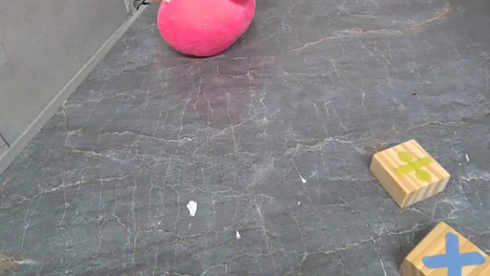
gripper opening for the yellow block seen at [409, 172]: 1.3 inches
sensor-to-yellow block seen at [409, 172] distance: 7.4 inches
